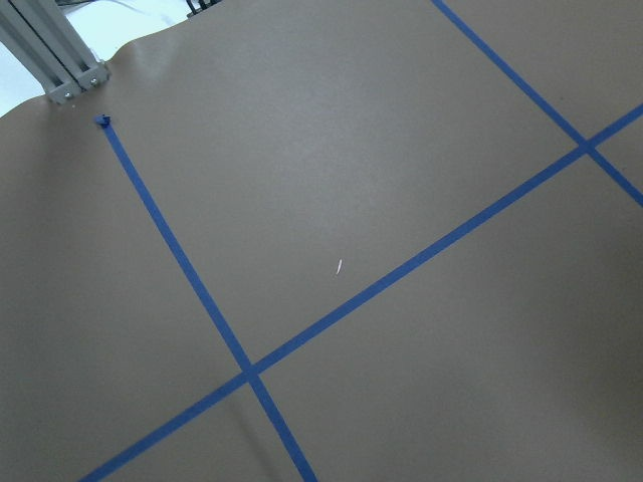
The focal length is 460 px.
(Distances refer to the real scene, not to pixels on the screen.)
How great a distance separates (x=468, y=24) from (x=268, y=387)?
1.465 feet

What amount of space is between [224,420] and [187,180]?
0.241 metres

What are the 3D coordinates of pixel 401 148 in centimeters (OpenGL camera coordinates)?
(8.1, 9.4, -47.9)

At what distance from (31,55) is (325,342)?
40.9cm

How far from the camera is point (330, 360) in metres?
0.412

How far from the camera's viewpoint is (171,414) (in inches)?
16.01

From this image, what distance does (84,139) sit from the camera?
51.5 cm

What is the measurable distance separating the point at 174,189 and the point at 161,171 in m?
0.028

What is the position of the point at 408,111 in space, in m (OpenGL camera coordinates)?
(0.091, 0.136, -0.493)

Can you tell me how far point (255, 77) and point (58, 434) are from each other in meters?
0.406

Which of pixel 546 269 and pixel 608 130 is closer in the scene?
pixel 546 269

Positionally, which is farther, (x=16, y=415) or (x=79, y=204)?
(x=79, y=204)

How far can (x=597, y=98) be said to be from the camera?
48.0 centimetres

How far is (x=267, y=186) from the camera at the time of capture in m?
0.477

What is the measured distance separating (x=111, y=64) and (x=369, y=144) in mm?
324

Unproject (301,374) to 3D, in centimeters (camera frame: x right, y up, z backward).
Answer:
(-1.8, -11.9, -41.0)

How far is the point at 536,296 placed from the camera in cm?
41.6

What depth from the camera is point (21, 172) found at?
1.661ft

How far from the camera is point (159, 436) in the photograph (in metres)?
0.401

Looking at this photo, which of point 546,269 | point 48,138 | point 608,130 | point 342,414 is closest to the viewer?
point 342,414

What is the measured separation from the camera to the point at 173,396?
41.2 centimetres

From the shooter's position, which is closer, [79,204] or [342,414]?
[342,414]

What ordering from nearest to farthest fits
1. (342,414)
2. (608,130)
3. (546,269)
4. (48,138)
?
(342,414) → (546,269) → (608,130) → (48,138)
